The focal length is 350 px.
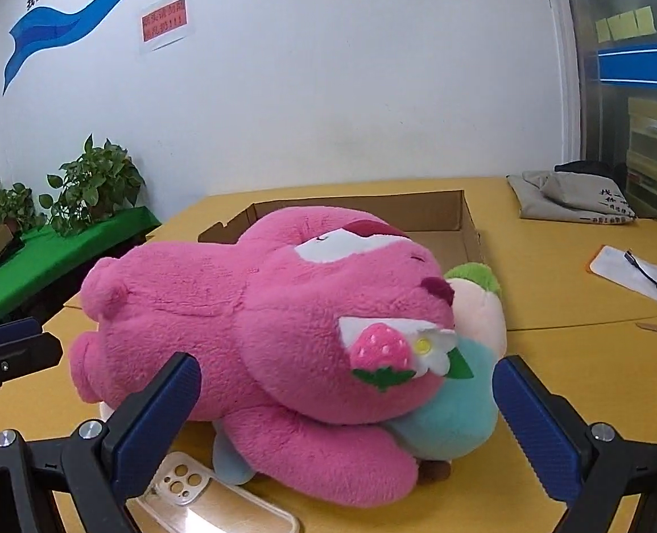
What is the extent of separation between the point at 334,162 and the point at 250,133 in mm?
320

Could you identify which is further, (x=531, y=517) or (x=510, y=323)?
(x=510, y=323)

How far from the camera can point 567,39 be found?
0.751 meters

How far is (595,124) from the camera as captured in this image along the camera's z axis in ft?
2.731

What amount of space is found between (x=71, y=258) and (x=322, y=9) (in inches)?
46.96

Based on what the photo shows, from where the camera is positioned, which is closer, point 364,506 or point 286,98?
point 364,506

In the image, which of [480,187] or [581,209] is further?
[480,187]

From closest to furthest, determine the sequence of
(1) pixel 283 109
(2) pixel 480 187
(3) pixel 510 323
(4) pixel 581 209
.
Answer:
(3) pixel 510 323 → (4) pixel 581 209 → (2) pixel 480 187 → (1) pixel 283 109

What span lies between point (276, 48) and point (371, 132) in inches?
17.09

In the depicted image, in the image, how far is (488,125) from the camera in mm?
975

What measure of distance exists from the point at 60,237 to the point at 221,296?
1.472 m

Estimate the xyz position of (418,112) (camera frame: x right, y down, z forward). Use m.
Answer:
(0.283, -0.488, 1.008)

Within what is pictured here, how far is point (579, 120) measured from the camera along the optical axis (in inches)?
34.16

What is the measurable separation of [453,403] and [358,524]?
122 mm

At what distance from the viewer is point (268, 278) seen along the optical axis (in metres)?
0.222

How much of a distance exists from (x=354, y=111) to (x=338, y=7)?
36.3cm

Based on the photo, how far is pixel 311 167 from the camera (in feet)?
3.835

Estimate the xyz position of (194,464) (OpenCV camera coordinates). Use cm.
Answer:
(-13.0, 19.0, 27.8)

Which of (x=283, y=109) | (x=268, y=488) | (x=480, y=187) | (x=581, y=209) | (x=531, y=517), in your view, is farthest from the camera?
(x=283, y=109)

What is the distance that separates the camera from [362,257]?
8.15 inches

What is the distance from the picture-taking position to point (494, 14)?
79.4cm

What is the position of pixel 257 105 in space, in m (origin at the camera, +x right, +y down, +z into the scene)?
(-0.250, -0.548, 1.095)

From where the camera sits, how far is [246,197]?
1.173 m
